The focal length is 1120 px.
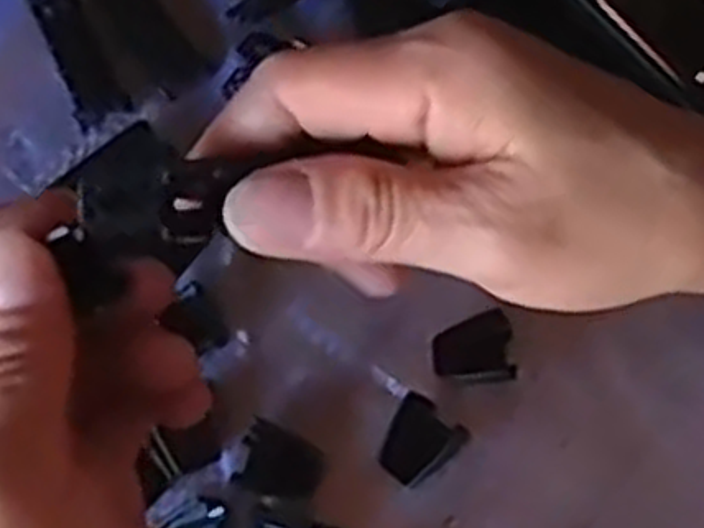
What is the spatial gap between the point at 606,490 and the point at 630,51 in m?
0.134

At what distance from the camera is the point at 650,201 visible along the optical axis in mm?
225

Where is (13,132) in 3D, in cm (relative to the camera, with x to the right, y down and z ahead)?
(-10.9, -4.3, 37.4)

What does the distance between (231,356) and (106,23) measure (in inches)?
5.18

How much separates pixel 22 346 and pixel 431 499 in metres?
0.129

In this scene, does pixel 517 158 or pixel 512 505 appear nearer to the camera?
pixel 517 158

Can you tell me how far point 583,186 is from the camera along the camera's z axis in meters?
0.223

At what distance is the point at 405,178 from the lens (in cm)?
23.0

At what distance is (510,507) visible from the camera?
1.009 ft

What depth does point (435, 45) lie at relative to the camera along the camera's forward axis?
0.748ft

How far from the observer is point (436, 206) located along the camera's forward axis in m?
0.226

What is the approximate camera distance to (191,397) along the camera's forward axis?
256 mm

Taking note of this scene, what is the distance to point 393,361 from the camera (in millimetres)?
329

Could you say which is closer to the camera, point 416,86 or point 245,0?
point 416,86

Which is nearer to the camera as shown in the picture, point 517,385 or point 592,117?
point 592,117

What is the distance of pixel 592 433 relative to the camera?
31.3 centimetres

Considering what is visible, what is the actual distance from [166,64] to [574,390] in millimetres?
172

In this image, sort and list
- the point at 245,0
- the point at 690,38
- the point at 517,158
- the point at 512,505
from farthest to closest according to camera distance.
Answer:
the point at 245,0 → the point at 690,38 → the point at 512,505 → the point at 517,158

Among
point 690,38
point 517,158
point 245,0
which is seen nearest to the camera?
point 517,158

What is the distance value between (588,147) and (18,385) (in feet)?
0.397

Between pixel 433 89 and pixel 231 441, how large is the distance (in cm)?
13.9

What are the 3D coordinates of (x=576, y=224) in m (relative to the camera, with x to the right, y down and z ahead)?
(0.045, -0.008, 0.224)

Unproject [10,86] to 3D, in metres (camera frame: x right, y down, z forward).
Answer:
(-0.112, -0.059, 0.379)
